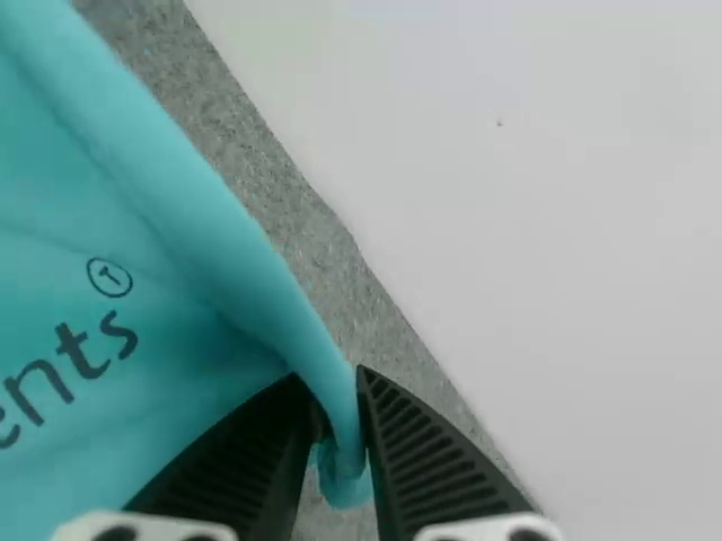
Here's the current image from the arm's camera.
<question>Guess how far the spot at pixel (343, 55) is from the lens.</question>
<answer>That's 303 millimetres.</answer>
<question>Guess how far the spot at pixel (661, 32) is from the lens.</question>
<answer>That's 241 millimetres.</answer>
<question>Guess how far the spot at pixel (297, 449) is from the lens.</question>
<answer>That's 102 millimetres.</answer>
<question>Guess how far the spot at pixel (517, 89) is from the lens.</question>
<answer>That's 278 millimetres.</answer>
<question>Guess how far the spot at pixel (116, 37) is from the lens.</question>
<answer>That's 250 millimetres.</answer>
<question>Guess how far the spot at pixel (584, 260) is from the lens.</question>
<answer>That's 319 millimetres.</answer>
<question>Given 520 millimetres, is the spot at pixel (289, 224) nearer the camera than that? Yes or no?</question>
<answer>Yes.</answer>
